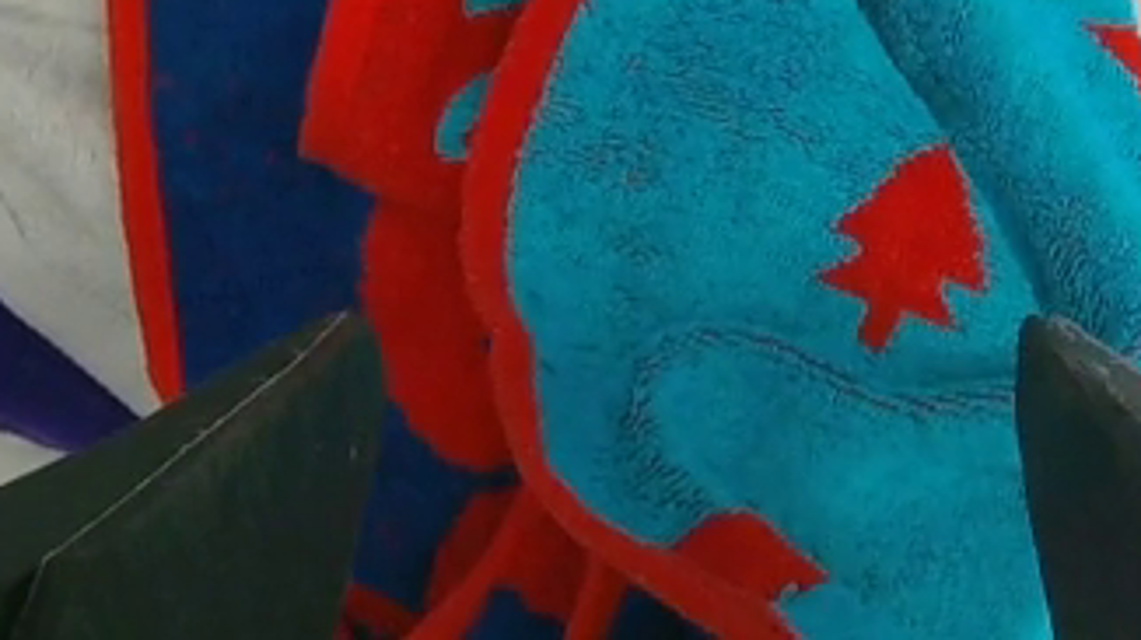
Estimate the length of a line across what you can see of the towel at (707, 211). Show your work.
Physical span ≈ 12.2 cm
Edge pixels: (471, 286), (1135, 76)
Apparent span = √((1135 − 471)² + (286 − 76)²) = 696 px
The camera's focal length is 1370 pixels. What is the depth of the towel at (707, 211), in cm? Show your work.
Distance from the camera = focal length × physical span ÷ apparent span = 1370 × 12.2 ÷ 696 = 24.0 cm
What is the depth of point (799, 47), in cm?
22.6
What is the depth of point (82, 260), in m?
0.247
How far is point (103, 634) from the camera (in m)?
0.083
